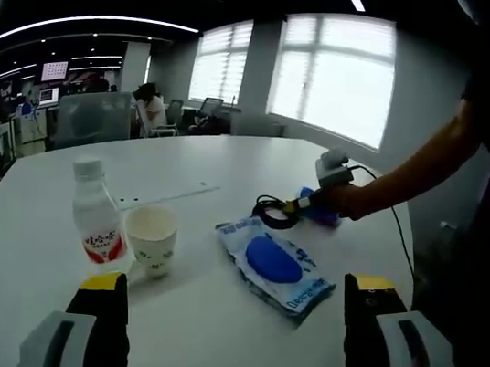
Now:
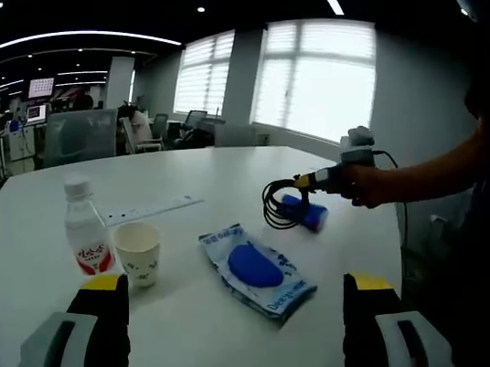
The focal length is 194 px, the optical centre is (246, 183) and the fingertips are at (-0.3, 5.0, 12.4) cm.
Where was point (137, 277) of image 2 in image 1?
[150, 267]
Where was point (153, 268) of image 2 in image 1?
[167, 258]
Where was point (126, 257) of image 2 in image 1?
[139, 245]
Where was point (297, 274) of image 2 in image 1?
[316, 271]
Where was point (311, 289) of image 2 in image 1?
[330, 288]
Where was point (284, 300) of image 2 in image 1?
[304, 298]
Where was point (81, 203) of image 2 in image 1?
[91, 183]
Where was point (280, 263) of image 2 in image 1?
[299, 258]
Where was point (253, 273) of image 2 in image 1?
[272, 267]
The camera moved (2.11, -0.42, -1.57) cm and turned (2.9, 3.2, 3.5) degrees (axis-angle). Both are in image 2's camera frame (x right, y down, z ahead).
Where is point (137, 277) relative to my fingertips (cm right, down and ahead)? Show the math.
Match in image 1: (150, 267)
Lens distortion: too large to triangulate
Depth ≈ 22.0 cm
Right of the camera ≈ -15.5 cm
Down from the camera ≈ 13.5 cm
From the fingertips = (right, down, depth) - fingertips = (-15.5, 13.5, 22.0) - (-0.3, 5.0, 12.4) = (-15.2, 8.5, 9.6) cm
Between the fingers? no
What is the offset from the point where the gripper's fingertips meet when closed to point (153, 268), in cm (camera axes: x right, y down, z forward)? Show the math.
Match in image 1: (167, 258)
Lens distortion: too large to triangulate
Depth ≈ 22.3 cm
Right of the camera ≈ -12.7 cm
Down from the camera ≈ 11.6 cm
From the fingertips = (right, down, depth) - fingertips = (-12.7, 11.6, 22.3) - (-0.3, 5.0, 12.4) = (-12.4, 6.6, 9.9) cm
Between the fingers? no
